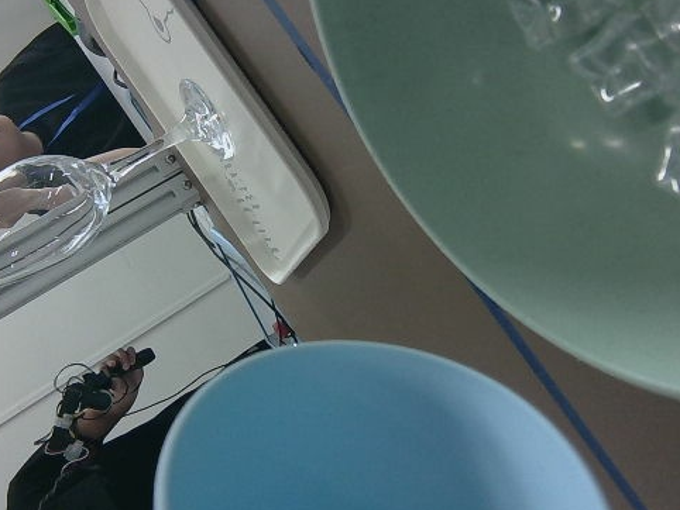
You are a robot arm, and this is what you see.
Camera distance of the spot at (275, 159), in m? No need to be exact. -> 0.46 metres, roughly.
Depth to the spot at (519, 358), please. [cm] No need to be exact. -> That's 35 centimetres.
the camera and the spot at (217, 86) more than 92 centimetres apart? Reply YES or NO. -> NO
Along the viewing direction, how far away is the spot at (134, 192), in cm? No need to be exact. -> 72 centimetres.
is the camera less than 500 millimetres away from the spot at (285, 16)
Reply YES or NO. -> YES
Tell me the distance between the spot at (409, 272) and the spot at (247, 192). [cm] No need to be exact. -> approx 21 centimetres
